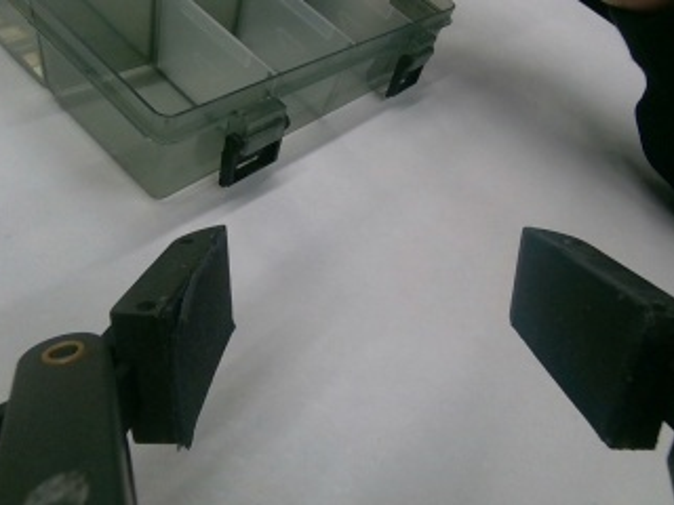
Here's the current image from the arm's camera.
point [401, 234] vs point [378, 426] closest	point [378, 426]
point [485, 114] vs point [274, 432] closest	point [274, 432]
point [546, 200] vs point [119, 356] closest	point [119, 356]
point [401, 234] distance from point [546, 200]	10.5 cm
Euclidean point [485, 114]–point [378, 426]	20.8 cm
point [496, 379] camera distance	17.5 cm
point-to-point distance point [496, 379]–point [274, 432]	8.9 cm
